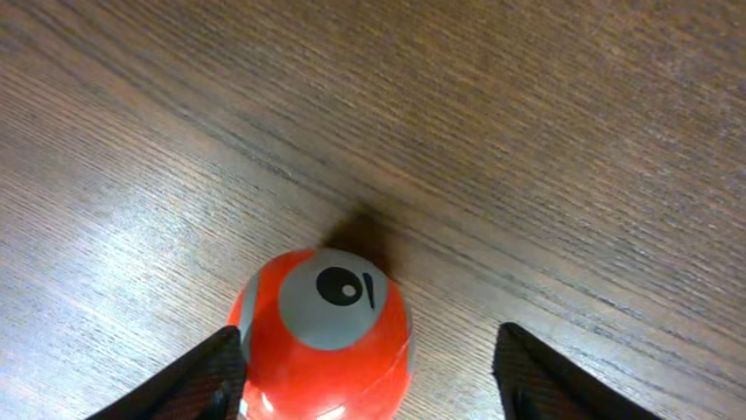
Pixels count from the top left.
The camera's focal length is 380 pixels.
What's the planar correction from the current tool axis to the red ball at 319,314, in cm?
=> left 1.2 / up 0.8
